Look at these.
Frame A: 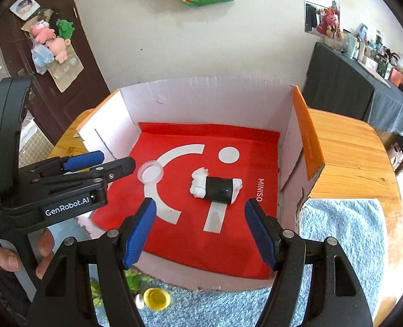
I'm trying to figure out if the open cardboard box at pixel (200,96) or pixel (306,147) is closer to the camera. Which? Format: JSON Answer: {"value": "pixel (306,147)"}
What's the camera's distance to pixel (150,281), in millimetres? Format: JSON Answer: {"value_mm": 154}
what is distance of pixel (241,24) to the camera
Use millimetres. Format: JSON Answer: {"value_mm": 747}
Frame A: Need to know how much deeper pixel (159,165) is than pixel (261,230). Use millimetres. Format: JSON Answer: {"value_mm": 167}
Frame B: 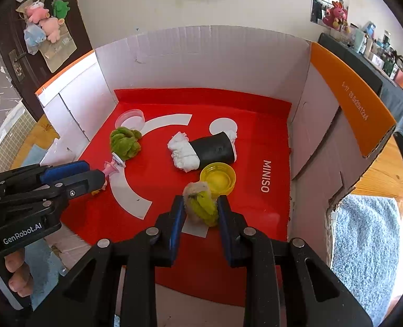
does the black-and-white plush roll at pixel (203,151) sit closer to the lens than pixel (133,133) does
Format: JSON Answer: {"value": true}
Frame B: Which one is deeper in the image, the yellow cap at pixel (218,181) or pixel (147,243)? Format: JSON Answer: {"value": "yellow cap at pixel (218,181)"}
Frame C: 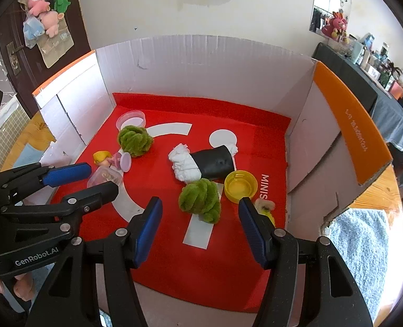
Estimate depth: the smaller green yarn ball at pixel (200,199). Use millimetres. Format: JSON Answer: {"value_mm": 120}
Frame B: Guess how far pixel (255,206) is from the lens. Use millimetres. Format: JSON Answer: {"value_mm": 128}
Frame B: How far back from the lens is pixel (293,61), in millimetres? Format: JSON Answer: {"value_mm": 119}
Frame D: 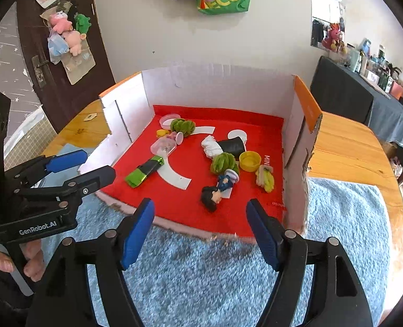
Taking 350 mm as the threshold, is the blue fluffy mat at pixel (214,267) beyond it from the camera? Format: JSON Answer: {"value": false}
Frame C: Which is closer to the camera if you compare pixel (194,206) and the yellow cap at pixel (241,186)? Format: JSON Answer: {"value": "pixel (194,206)"}
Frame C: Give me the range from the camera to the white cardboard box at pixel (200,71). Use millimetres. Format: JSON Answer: {"value_mm": 160}
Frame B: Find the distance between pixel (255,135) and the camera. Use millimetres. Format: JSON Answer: {"value_mm": 171}
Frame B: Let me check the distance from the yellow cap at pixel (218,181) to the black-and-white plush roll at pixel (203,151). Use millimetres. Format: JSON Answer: {"value_mm": 30}
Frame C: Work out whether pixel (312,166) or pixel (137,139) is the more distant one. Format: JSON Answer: {"value": "pixel (137,139)"}
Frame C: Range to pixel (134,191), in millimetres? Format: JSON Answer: {"value_mm": 151}
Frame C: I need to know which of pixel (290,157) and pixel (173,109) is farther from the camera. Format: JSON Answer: {"value": "pixel (173,109)"}
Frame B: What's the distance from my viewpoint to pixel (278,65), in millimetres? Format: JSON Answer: {"value_mm": 130}
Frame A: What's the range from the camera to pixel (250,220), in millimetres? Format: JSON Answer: {"value_mm": 100}
